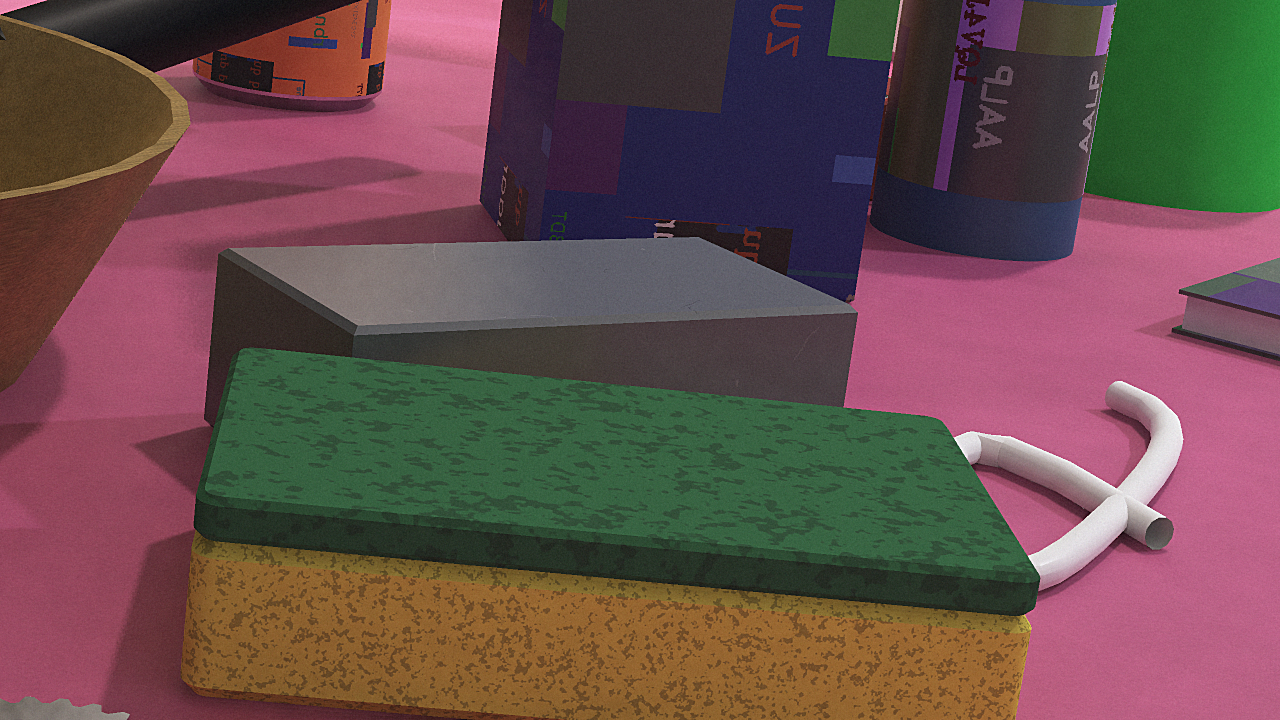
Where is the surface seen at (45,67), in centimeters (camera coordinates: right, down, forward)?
(-11.9, -5.8, 52.9)

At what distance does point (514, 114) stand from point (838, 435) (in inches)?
9.09

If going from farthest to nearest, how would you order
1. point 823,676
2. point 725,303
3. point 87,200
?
point 725,303
point 87,200
point 823,676

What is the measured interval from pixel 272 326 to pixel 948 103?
26.8 cm

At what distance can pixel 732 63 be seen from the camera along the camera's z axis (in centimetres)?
56.8

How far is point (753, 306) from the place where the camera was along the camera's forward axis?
446 millimetres

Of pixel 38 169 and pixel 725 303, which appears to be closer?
pixel 725 303

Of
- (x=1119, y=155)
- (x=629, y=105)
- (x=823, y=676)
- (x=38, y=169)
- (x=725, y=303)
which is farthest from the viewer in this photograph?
(x=1119, y=155)

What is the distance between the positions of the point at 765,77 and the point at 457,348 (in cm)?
17.8

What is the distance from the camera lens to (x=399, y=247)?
454 mm

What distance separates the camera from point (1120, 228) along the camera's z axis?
71.3 cm

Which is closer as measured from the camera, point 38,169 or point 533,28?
point 38,169

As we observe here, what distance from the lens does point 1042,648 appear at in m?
0.395

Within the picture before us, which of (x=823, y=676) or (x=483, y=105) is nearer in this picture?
(x=823, y=676)

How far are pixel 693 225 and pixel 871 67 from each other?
0.052 meters

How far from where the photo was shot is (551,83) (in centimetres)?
56.8

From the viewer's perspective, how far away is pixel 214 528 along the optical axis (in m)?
0.331

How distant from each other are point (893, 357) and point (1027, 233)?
0.118 m

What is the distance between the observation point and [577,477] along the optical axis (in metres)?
0.357

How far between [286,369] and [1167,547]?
15.7cm

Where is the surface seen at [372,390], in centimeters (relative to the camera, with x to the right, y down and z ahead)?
(-3.9, 0.4, 38.3)

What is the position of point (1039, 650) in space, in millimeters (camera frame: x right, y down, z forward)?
(59, 43, 394)

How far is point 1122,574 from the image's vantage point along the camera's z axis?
43.3 centimetres
